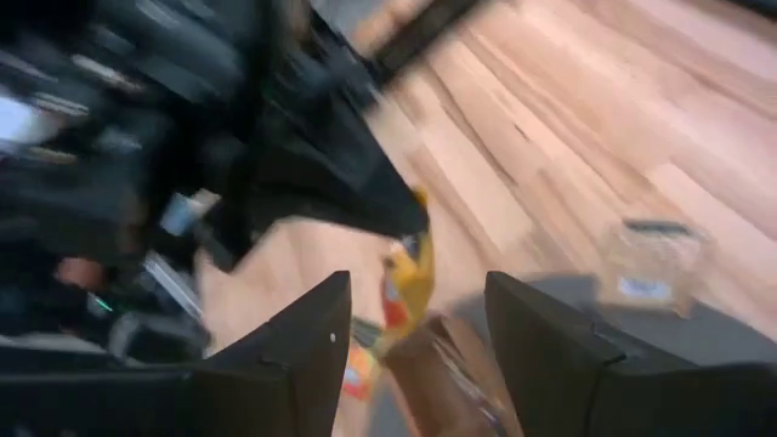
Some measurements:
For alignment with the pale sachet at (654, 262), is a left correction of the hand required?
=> Nope
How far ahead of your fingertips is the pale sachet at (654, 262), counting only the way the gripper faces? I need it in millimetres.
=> About 174 mm, forward only.
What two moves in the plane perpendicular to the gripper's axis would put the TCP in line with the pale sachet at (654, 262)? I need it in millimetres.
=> Move the gripper 197 mm right and 80 mm down.
